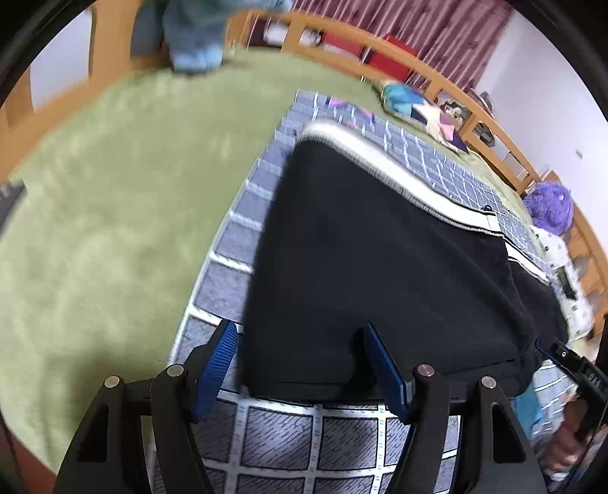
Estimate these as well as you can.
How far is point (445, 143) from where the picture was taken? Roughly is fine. Close to 0.62 m.
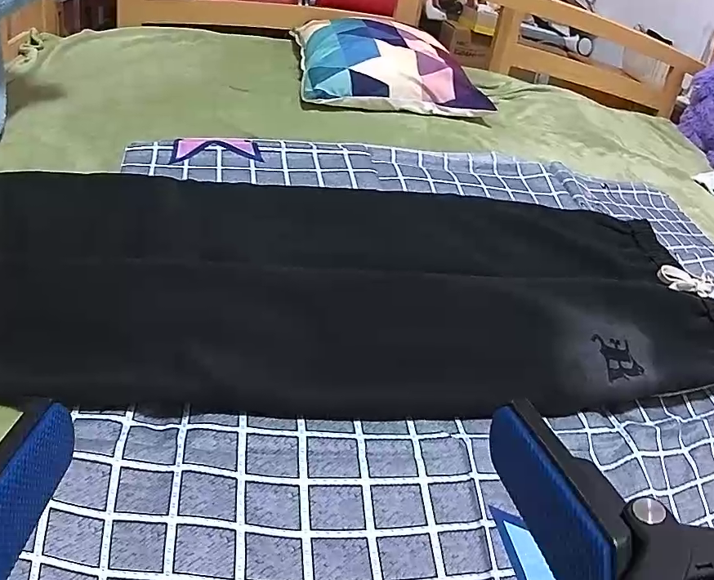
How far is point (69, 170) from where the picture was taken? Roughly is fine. Close to 0.55 m.
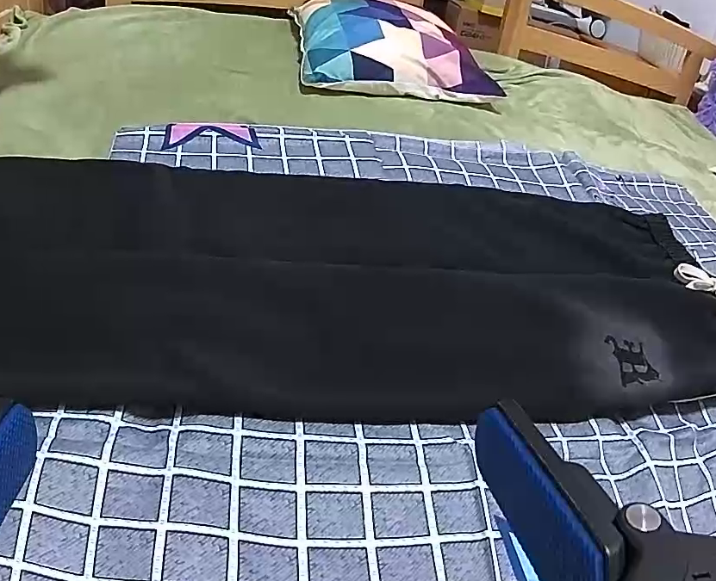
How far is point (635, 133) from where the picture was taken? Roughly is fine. Close to 1.07 m.
